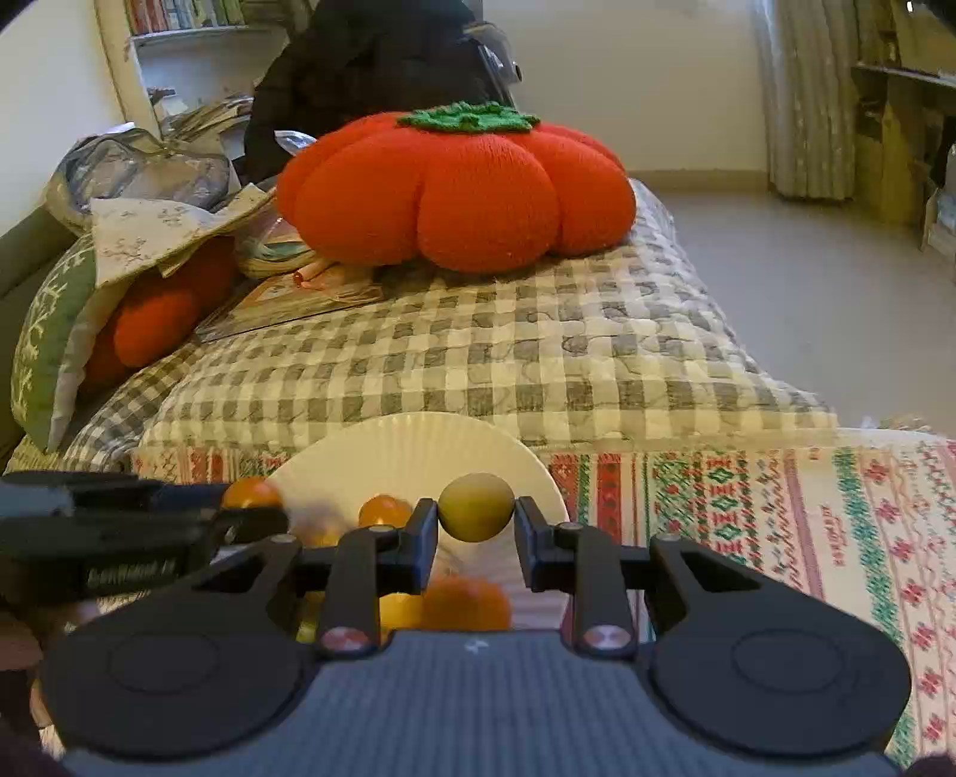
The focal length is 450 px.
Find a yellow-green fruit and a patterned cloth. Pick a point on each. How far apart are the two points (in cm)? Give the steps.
Yellow-green fruit: at (477, 507), depth ≈ 12.5 cm
Patterned cloth: at (777, 514), depth ≈ 19.2 cm
Offset across the image ≈ 16.3 cm
Depth offset = 19.2 - 12.5 = 6.7 cm
Total distance = sqrt(offset across the image^2 + depth offset^2) = sqrt(16.3^2 + 6.7^2) = 17.6 cm
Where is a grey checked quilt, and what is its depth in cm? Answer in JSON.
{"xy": [478, 341], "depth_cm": 27.6}
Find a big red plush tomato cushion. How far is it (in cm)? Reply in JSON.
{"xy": [454, 192], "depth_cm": 28.9}
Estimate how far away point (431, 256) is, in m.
0.316
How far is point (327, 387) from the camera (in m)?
0.290
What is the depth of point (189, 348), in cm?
46.4
